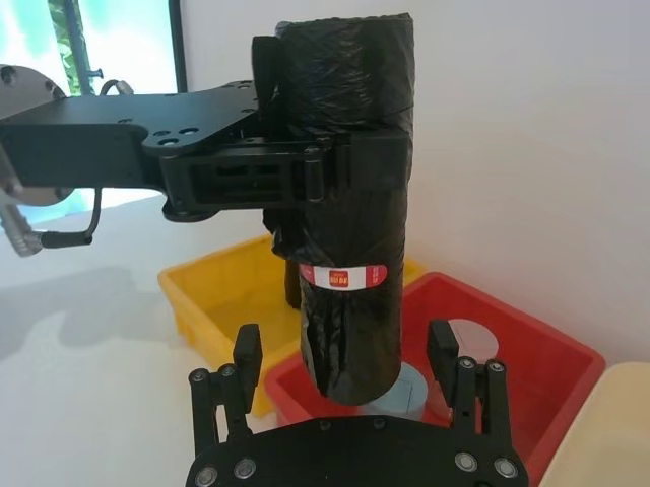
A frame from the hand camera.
Checking: how far is the bag @ (350, 203) from the point at (264, 118) (inches)? Number only. -> 1.6
Checking: how far is the point at (202, 341) from the point at (73, 19) (inches)? Number only. -> 83.5
Checking: how far is the point at (337, 159) from the point at (457, 291) (inches)? Number only. -> 13.7
Checking: how far is the point at (149, 183) from the point at (517, 95) (inches)? Number only. -> 15.1
Which has more distance from the camera: the bag @ (350, 203) or the point at (202, 341)? -> point at (202, 341)
